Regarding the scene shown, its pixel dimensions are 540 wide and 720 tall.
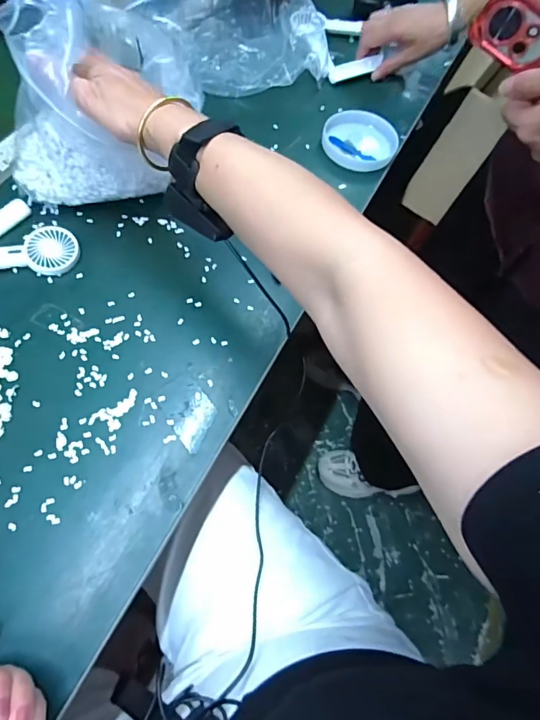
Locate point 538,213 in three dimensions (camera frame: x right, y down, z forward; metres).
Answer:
(0.267, -0.149, 0.453)

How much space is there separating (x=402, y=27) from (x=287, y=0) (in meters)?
0.205

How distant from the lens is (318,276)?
285 millimetres

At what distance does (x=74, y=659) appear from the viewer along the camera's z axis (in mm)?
329

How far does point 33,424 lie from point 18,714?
0.684ft

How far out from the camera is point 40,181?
457 millimetres

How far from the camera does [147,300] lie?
1.510 ft

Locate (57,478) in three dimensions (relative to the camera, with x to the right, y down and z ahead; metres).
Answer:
(-0.190, 0.104, 0.378)

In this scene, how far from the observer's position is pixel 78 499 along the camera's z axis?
0.376m

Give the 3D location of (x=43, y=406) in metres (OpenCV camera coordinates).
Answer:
(-0.217, 0.044, 0.400)

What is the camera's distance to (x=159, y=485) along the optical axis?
1.280 ft

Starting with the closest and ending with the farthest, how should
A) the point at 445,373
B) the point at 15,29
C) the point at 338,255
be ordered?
the point at 445,373 < the point at 338,255 < the point at 15,29

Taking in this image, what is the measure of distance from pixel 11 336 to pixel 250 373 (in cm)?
24.7

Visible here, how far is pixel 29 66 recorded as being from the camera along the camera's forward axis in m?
0.340

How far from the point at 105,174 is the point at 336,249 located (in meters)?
0.331

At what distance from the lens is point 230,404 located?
0.429 meters

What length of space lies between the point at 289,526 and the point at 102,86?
0.489 metres

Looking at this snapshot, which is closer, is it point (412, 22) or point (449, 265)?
point (412, 22)

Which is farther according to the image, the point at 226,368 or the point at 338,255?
the point at 226,368

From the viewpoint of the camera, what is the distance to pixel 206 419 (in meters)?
0.418

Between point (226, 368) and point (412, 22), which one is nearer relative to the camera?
point (226, 368)

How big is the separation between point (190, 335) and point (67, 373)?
12.9cm

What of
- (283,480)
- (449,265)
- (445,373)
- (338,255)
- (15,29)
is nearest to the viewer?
(445,373)
